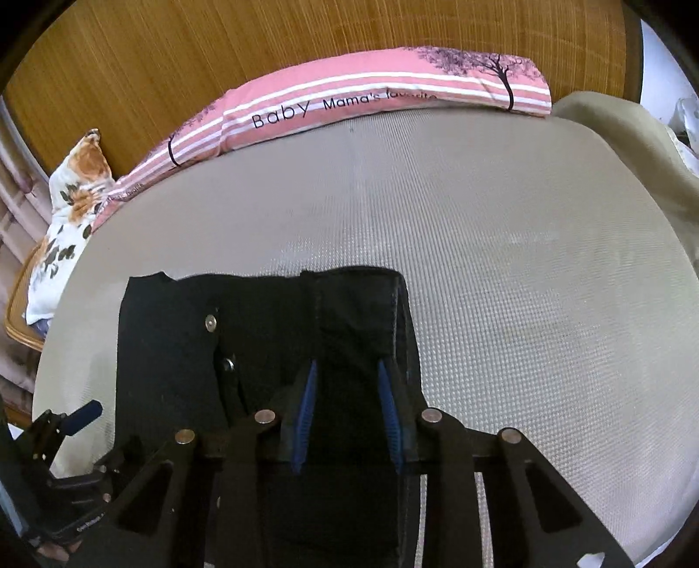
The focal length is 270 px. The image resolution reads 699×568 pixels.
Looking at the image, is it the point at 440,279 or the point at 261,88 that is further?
the point at 261,88

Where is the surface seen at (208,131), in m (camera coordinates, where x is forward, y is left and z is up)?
(0.346, 0.234, 0.276)

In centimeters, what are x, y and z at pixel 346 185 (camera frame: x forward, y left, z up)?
(25.9, 0.2, 11.3)

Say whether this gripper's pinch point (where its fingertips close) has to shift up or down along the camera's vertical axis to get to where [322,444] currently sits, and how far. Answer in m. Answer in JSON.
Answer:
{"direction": "down", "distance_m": 0.029}

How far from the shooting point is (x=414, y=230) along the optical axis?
0.209 meters

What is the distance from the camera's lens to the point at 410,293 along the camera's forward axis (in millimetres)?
182

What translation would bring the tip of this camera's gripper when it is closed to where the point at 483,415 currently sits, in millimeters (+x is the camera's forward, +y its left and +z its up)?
(2, -77, -32)

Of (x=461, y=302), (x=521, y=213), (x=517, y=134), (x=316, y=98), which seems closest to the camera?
(x=461, y=302)

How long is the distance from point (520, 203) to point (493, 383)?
0.167 meters

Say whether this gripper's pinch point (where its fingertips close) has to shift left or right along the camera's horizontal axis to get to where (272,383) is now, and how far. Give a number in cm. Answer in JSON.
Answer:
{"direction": "left", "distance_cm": 3.7}

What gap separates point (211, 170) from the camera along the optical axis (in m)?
0.366

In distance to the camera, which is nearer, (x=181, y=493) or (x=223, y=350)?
(x=181, y=493)

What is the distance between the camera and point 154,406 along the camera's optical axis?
0.477ft

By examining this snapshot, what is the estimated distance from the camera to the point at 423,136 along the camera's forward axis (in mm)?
284

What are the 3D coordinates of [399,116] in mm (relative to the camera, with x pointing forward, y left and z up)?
(323, -75, 259)

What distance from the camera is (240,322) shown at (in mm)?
133

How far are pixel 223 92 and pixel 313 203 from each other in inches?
18.52

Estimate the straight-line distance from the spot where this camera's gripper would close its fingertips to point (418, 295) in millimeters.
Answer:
79

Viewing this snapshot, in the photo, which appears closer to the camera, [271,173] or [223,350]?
[223,350]

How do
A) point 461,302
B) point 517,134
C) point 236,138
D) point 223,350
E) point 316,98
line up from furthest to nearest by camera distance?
1. point 236,138
2. point 316,98
3. point 517,134
4. point 461,302
5. point 223,350

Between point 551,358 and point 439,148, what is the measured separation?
24.8 centimetres

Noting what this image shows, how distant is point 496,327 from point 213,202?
0.344 meters

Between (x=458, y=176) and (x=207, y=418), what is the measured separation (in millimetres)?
290

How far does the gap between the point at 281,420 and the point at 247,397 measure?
58 millimetres

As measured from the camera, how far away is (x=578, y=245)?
16.6 centimetres

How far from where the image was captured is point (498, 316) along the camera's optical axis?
0.159 m

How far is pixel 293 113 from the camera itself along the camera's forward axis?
0.325 meters
